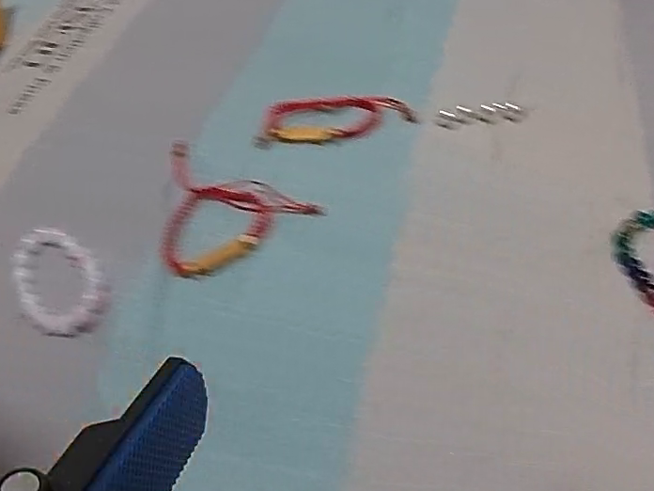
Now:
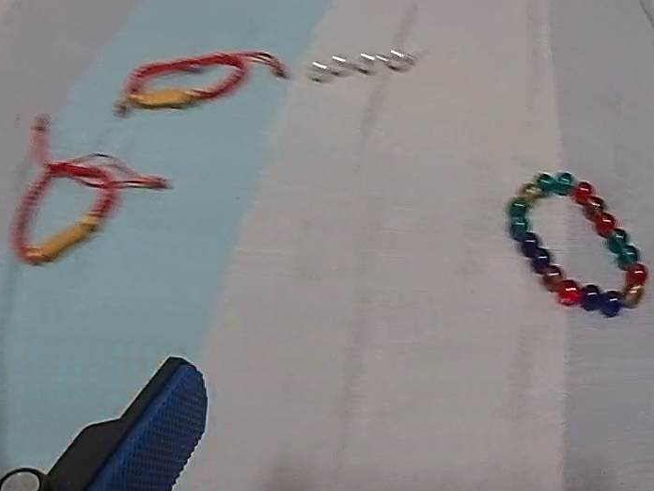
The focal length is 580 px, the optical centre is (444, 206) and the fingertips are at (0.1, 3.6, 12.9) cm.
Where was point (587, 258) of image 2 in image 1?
out of view
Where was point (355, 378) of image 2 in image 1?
[501, 376]
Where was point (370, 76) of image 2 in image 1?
[490, 125]
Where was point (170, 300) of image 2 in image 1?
[332, 313]
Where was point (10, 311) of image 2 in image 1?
[163, 320]
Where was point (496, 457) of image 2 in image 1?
[615, 436]
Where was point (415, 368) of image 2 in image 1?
[549, 367]
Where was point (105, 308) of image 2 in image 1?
[268, 318]
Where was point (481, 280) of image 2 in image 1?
[597, 297]
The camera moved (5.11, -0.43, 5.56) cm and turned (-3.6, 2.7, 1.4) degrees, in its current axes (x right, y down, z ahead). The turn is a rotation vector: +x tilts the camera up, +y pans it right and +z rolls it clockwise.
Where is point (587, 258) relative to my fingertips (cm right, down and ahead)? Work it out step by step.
Same point in image 1: out of view, so can't triangulate
Depth ~ 25.0 cm
Right of the camera = (x - centre x) * depth / focal length = (587 - 444) * 25.0 / 580 = 6.2 cm
Down from the camera = (y - centre y) * depth / focal length = (258 - 206) * 25.0 / 580 = 2.2 cm
Offset = (right, down, depth) - fingertips = (6.2, 2.2, 25.0) - (0.1, 3.6, 12.9) = (6.1, -1.4, 12.1) cm
Between the fingers? no
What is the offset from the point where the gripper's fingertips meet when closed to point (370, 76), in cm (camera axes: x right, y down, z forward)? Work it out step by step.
Same point in image 1: (490, 125)
Lens distortion: small
Without the rotation = (490, 125) rotated by (3.6, -2.7, -1.4) degrees = (460, 87)
Shift in x = 460 - 370 = 90 px
Pixels from centre = 460 - 444 = 16 px
Depth = (focal length * move right - pixels from centre * move ahead) / shift = (580 * 5.11 - 16 * 5.56) / 90 = (2963.8 - 88.96) / 90 = 2874.84 / 90 = 31.9 cm
Right of the camera ~ -4.1 cm
Down from the camera ~ -7.3 cm
Offset = (right, down, depth) - fingertips = (-4.1, -7.3, 31.9) - (0.1, 3.6, 12.9) = (-4.2, -10.9, 19.0) cm
Between the fingers? no
